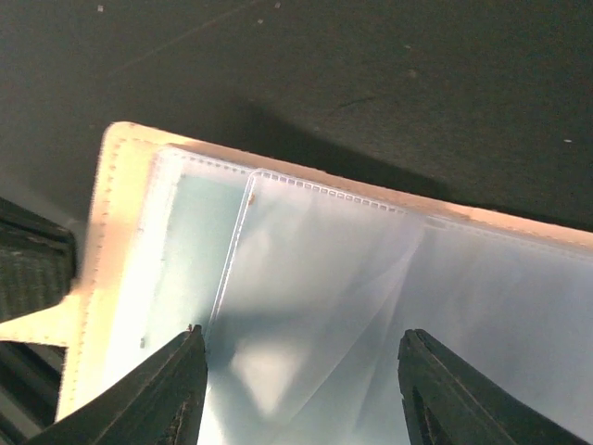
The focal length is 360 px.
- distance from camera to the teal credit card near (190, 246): 3.8 inches.
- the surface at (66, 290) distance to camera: 3.4 inches.
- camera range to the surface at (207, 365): 3.8 inches.
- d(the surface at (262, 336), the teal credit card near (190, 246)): 1.2 inches.
